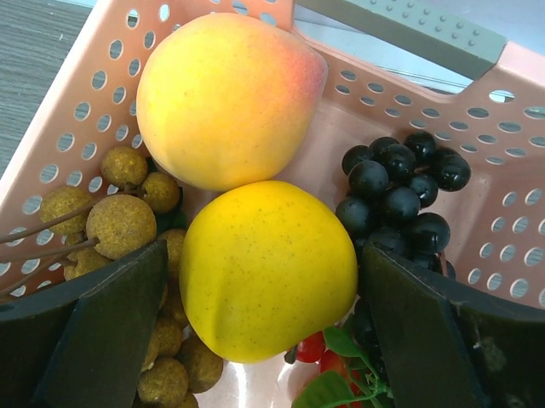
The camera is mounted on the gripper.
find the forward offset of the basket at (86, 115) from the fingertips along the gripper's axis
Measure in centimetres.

3.9 cm

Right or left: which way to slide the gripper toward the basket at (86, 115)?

left

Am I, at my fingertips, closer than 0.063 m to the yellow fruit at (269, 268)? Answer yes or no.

yes

